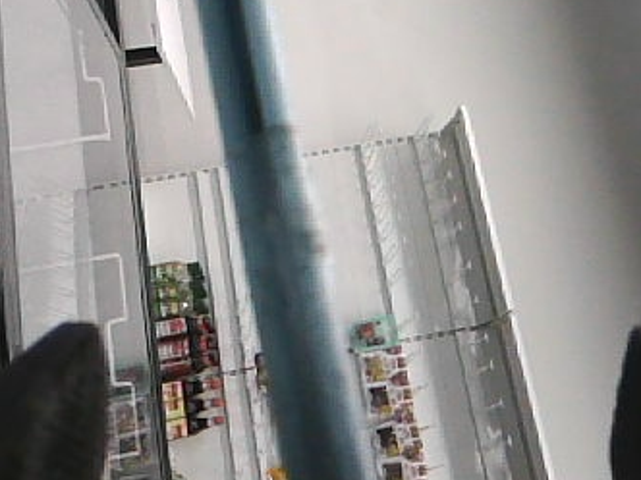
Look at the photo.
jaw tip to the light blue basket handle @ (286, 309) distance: 1.1 inches.
